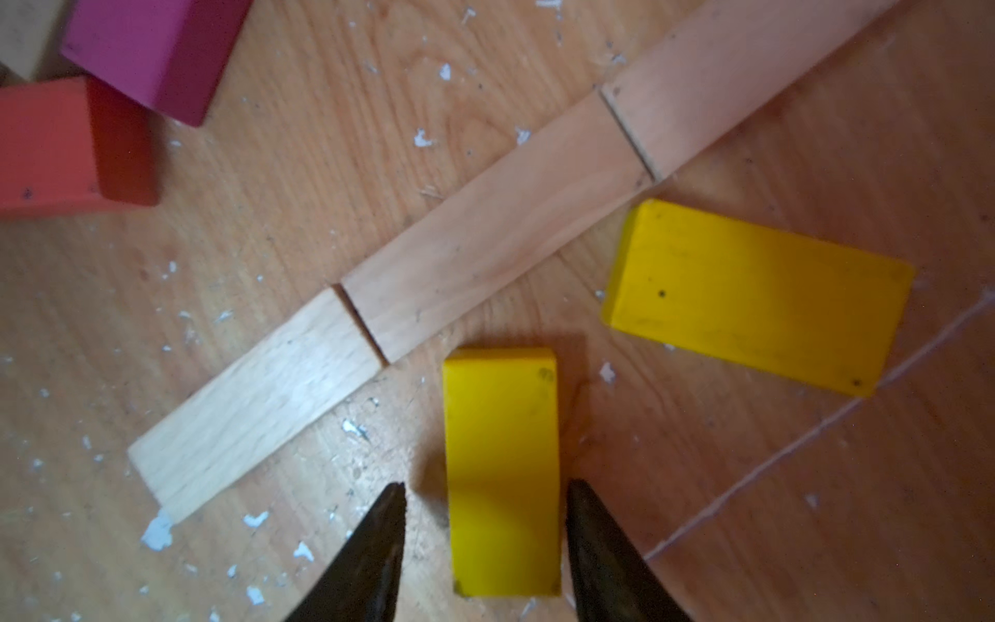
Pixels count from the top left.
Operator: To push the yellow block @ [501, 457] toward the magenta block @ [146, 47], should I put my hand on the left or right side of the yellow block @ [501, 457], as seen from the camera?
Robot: right
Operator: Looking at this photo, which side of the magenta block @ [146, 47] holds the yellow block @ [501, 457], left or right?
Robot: right
